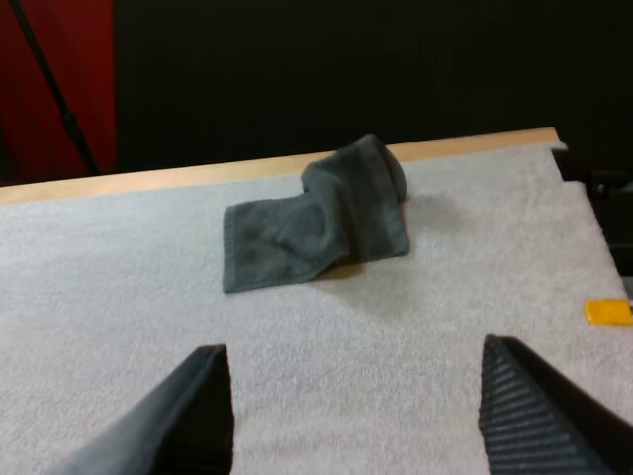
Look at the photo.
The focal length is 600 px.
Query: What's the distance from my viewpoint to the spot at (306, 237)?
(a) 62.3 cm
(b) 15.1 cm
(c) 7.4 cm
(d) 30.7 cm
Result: a
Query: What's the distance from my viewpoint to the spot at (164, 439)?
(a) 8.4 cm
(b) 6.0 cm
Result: a
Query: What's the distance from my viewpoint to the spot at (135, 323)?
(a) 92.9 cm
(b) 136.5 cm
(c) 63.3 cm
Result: c
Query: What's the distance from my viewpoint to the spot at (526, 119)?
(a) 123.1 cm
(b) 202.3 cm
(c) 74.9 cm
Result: a
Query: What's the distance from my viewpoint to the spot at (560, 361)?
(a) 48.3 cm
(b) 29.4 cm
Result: a
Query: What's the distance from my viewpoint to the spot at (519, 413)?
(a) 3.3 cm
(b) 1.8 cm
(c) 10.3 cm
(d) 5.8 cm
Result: c
